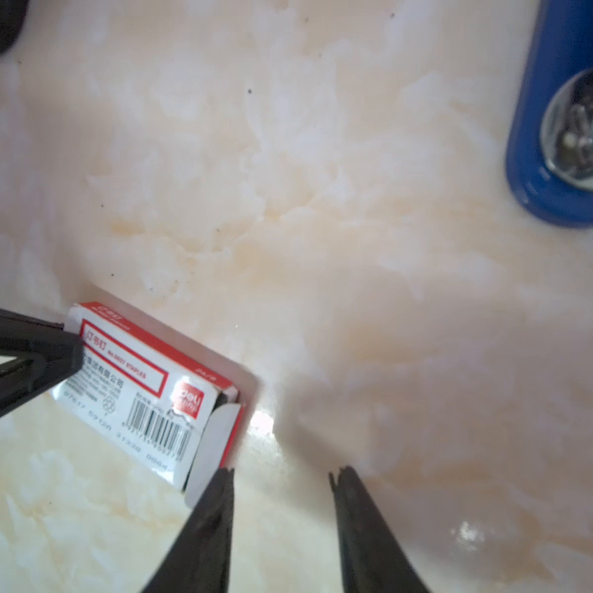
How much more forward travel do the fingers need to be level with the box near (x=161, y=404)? The box near (x=161, y=404): 1.2 in.
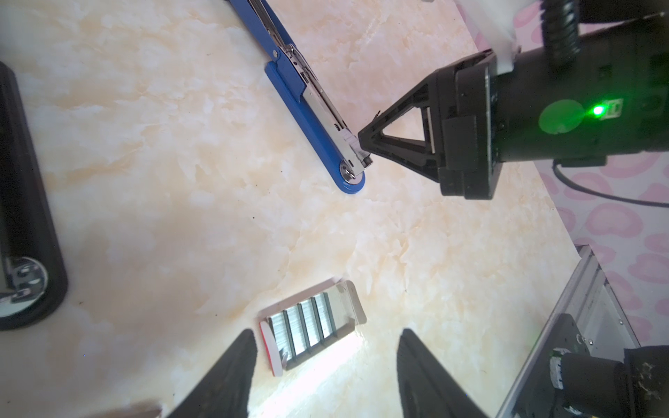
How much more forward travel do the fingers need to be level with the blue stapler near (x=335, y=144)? The blue stapler near (x=335, y=144): 6.8 in.
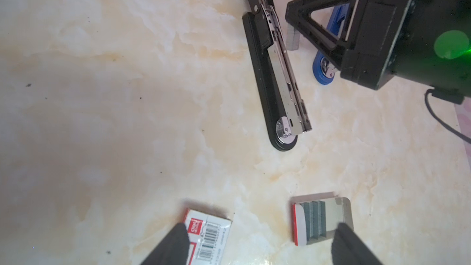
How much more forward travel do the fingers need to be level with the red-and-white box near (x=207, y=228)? The red-and-white box near (x=207, y=228): 2.2 in.
